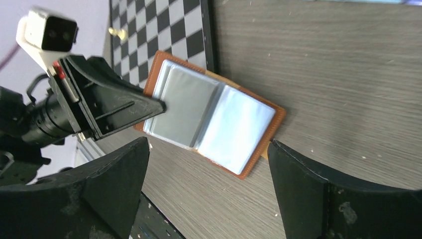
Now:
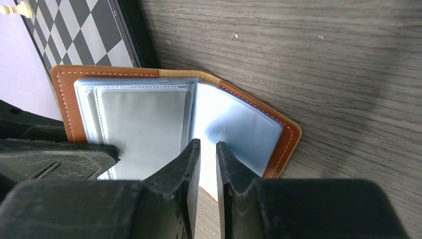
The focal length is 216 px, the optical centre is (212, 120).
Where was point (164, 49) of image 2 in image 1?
[224, 61]
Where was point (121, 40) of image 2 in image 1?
[203, 51]
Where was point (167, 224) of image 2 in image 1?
on the gripper
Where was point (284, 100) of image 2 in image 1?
[287, 82]
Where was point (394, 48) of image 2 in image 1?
[330, 58]
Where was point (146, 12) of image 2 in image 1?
[219, 42]
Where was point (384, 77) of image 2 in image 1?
[328, 69]
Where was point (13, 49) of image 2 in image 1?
hidden
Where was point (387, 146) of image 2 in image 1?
[329, 97]
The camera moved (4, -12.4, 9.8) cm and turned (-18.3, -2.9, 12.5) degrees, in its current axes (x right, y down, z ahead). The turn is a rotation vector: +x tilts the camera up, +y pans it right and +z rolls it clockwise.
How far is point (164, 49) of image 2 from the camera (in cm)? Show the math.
Match in image 1: (224, 61)
Lens distortion: small
Without the rotation = (224, 61) rotated by (18.3, 2.9, -12.5) degrees = (214, -26)
Disparity in y = -26 − 49 = -75 px
Pixels from centre = -26 − 120 = -146 px
Depth = (focal length × move down − pixels from centre × move ahead) / disparity = (216 × (-12.4) − (-146) × 9.8) / (-75) = (-2678.4 − (-1430.8)) / (-75) = -1247.6 / (-75) = 16.6 cm
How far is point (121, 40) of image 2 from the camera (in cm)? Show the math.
Match in image 1: (203, 51)
Lens distortion: small
Without the rotation = (203, 51) rotated by (18.3, 2.9, -12.5) degrees = (188, -33)
Disparity in y = -33 − 40 = -73 px
Pixels from centre = -33 − 120 = -153 px
Depth = (focal length × move down − pixels from centre × move ahead) / disparity = (216 × (-12.4) − (-153) × 9.8) / (-73) = (-2678.4 − (-1499.4)) / (-73) = -1179 / (-73) = 16.2 cm
